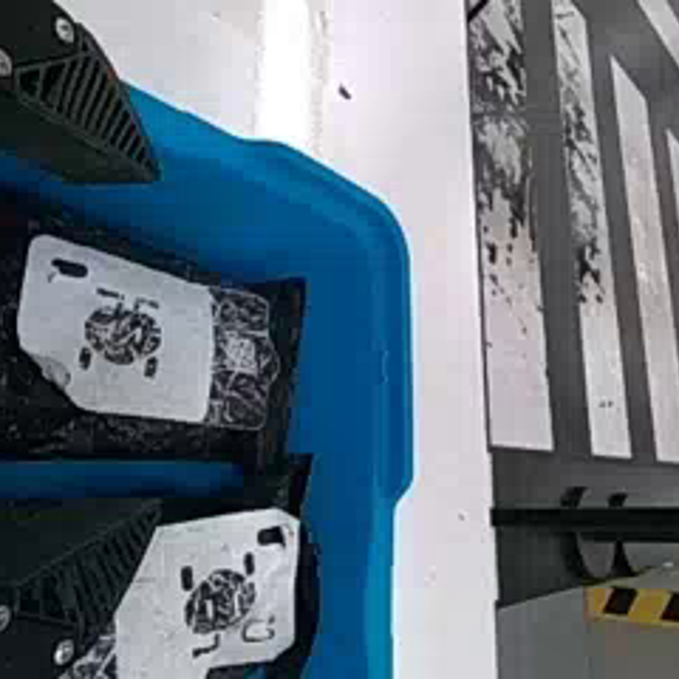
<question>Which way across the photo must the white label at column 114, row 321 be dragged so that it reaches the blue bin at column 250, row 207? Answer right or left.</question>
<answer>right</answer>
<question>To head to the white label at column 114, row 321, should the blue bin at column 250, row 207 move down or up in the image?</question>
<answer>down</answer>
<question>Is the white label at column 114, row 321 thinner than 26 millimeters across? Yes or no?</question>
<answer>No.</answer>
